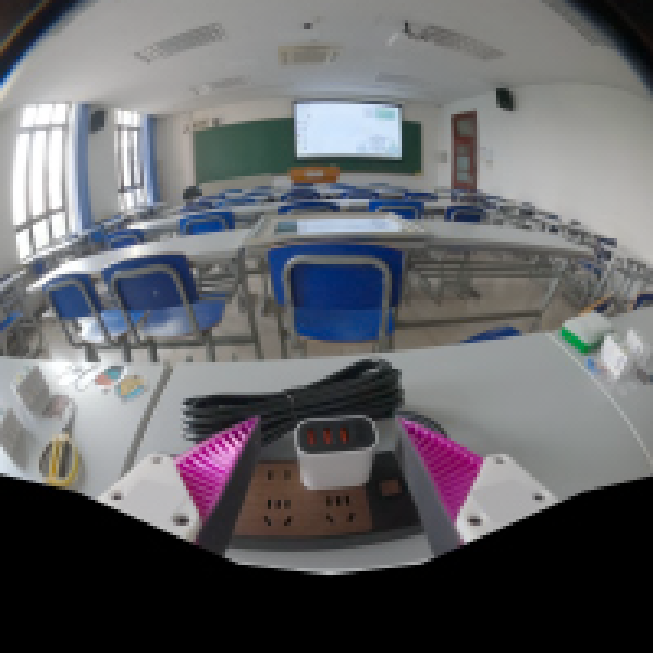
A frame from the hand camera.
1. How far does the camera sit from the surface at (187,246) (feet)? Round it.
3 ft.
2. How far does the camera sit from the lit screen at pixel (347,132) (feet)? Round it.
18 ft.
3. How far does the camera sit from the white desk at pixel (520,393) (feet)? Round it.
1 ft.
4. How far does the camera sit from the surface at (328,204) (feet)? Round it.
5 ft.
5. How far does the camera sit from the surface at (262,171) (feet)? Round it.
19 ft.
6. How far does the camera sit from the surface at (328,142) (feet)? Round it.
18 ft.
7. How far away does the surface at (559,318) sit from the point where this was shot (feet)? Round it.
6 ft.
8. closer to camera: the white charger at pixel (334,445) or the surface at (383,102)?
The white charger at pixel (334,445).
